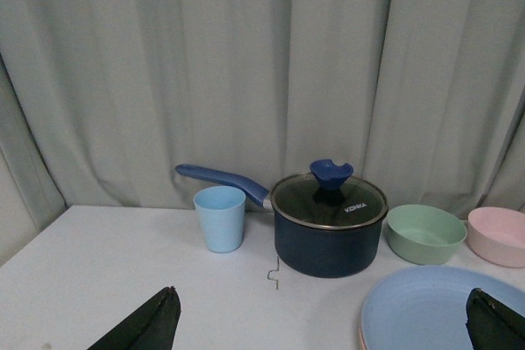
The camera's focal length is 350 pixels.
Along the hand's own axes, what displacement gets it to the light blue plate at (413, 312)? 15 cm to the right, then 25 cm down, then 24 cm forward.
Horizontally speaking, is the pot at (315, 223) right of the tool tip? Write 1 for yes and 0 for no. 1
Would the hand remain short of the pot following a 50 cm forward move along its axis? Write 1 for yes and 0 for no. 0
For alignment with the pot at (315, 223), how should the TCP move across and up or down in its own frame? 3 cm to the right, then 17 cm down.
